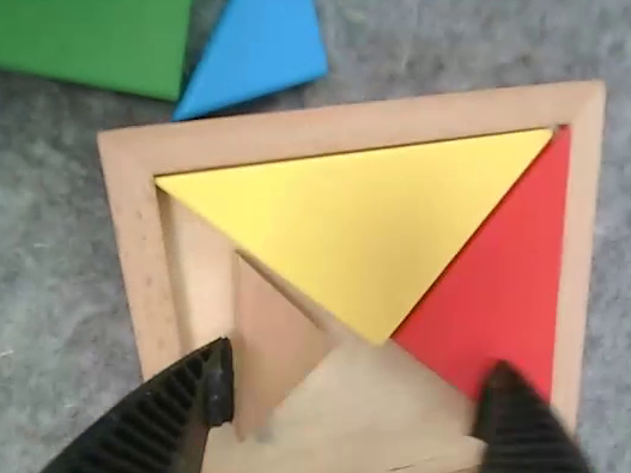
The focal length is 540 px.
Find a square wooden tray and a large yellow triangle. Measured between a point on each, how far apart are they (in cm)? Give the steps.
Square wooden tray: pixel (176, 260), depth ≈ 12.7 cm
Large yellow triangle: pixel (359, 228), depth ≈ 13.2 cm
Gap across the image ≈ 4.5 cm
Depth gap = 13.2 − 12.7 = 0.5 cm
Distance = √(gap across the image² + depth gap²) = √(4.5² + 0.5²) = 4.5 cm
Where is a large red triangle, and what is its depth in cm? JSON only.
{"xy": [487, 311], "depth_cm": 14.5}
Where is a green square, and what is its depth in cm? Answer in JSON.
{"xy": [104, 36], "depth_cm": 10.4}
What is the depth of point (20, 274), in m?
0.121
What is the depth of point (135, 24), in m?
0.104
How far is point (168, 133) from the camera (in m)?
0.115
